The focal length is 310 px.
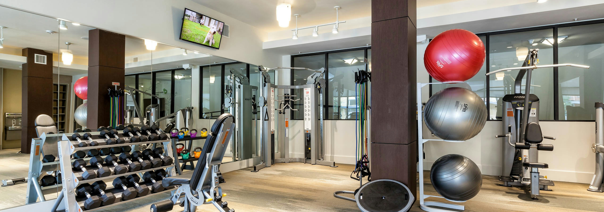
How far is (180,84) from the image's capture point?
4.78 metres

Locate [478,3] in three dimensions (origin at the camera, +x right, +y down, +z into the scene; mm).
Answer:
(2800, -1625, 4867)

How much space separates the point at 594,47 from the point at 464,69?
3.76 meters

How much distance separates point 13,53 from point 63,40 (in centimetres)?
44

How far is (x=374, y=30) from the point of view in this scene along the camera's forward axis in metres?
3.33

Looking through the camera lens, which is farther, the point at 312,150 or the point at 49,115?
the point at 312,150

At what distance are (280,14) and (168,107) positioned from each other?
215cm

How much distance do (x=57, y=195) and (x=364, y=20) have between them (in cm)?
527

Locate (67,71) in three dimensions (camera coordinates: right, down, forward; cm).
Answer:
(-260, -38, 341)

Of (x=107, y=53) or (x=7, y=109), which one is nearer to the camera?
(x=7, y=109)

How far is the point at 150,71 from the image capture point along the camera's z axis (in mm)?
4266

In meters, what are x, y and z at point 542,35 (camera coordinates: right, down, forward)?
(4.03, -1.18, 5.15)

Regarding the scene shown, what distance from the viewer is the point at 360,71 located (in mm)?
4254

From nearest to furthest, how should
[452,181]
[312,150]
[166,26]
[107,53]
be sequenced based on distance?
[452,181] → [107,53] → [166,26] → [312,150]

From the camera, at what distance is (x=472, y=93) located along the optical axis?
2.88m

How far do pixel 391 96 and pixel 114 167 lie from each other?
3.07 m

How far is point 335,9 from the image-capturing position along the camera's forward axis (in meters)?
5.36

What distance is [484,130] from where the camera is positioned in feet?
17.8

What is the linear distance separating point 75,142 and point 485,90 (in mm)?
6113

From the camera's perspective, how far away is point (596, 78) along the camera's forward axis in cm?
481

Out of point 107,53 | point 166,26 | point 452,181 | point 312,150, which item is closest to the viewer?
point 452,181

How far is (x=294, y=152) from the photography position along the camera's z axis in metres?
7.24

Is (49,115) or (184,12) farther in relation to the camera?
(184,12)
